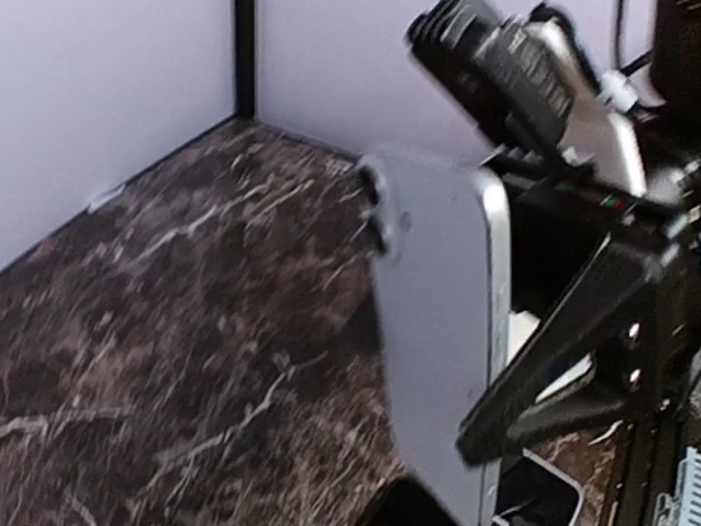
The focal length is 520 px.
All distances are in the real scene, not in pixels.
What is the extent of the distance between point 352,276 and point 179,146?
0.406 meters

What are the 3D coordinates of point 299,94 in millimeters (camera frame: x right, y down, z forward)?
(-87, -299, 890)

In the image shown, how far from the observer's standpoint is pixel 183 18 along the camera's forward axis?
2.331ft

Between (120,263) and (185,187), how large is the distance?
0.172 m

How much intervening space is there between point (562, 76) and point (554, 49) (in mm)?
10

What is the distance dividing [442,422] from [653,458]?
0.422 m

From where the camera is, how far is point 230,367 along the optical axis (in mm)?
488

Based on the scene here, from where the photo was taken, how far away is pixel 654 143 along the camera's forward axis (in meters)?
0.193

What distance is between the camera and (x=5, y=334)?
476 mm

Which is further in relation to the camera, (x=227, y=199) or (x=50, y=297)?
(x=227, y=199)

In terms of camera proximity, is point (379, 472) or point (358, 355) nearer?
point (379, 472)

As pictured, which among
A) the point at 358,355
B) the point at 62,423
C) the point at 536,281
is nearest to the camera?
the point at 536,281

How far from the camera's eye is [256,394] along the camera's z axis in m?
0.469

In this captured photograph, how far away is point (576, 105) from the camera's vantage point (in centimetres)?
16.5

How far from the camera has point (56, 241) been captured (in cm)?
59.7

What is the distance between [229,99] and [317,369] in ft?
1.951

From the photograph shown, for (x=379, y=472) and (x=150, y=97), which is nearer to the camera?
(x=379, y=472)

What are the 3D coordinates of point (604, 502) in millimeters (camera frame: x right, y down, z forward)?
(244, 217, 412)

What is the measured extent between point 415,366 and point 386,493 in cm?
27.5

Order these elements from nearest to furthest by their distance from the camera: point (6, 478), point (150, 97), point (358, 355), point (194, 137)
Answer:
point (6, 478)
point (358, 355)
point (150, 97)
point (194, 137)

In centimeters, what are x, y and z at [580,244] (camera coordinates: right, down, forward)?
(7.6, -0.7, 16.1)

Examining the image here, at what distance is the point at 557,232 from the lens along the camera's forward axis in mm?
166

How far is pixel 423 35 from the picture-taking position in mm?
147
